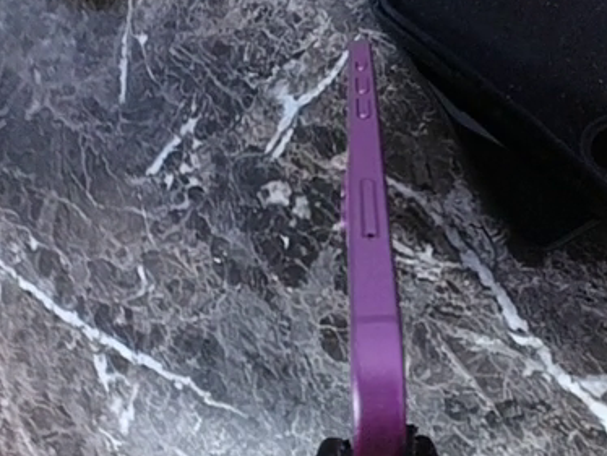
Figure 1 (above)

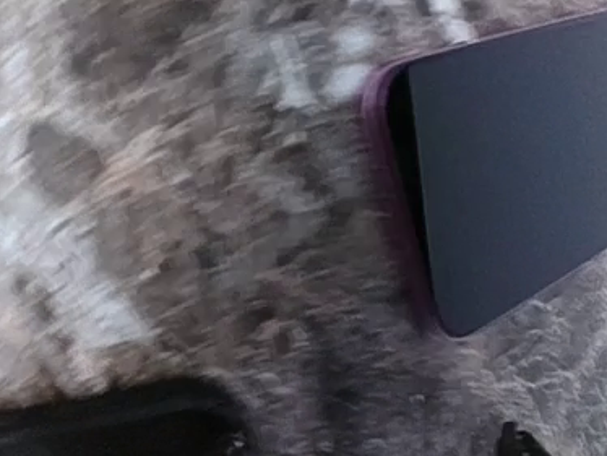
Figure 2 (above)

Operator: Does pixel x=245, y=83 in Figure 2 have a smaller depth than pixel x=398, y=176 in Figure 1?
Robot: yep
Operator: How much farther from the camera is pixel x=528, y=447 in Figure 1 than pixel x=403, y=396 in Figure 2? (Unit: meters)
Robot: 0.044 m
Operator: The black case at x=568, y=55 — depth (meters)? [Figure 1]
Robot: roughly 0.178 m
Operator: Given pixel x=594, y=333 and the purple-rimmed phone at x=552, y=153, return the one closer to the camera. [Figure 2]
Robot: the purple-rimmed phone at x=552, y=153
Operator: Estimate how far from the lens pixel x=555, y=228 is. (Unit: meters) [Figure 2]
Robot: roughly 0.142 m
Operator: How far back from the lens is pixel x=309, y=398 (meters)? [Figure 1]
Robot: roughly 0.222 m
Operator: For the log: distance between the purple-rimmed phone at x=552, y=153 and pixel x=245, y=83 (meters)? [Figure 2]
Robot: roughly 0.083 m
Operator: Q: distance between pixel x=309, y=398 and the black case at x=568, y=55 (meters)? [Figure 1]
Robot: roughly 0.167 m
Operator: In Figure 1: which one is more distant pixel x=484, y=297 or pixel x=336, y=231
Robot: pixel x=336, y=231
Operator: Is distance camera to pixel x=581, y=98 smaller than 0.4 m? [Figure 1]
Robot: yep
